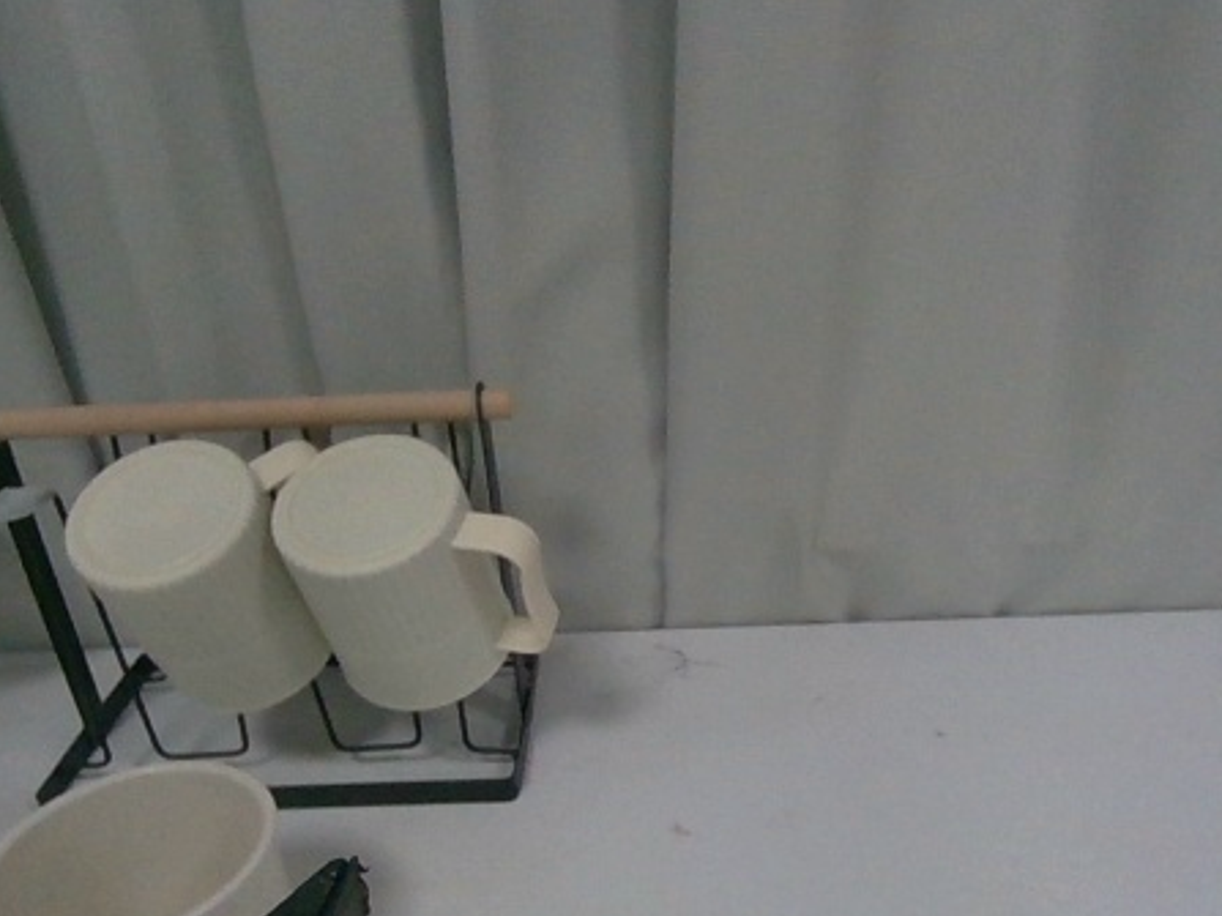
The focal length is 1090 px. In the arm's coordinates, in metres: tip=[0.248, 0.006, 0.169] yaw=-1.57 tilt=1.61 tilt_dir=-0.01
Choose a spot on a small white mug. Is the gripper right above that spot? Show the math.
Small white mug: at (168, 529)
Going straight down, the gripper lands: below the picture
Error right in the picture ≈ -0.205 m
Error up in the picture ≈ 0.306 m
Picture right, in the arm's axes = (cos(yaw), sin(yaw)) = (cos(-1.57), sin(-1.57)) = (0.001, -1.000)
Picture up, in the arm's axes = (-sin(yaw), cos(yaw)) = (1.000, 0.001)
Move = error right · picture right + error up · picture up = -0.205 · (0.001, -1.000) + 0.306 · (1.000, 0.001) = (0.306, 0.205) m
New position = tip + move = (0.248, 0.006) + (0.306, 0.205) = (0.554, 0.211) m
Length of the move = √(0.306² + 0.205²) = 0.368 m
Lined up (within 0.02 m)? 0.368 ≥ 0.02, so no
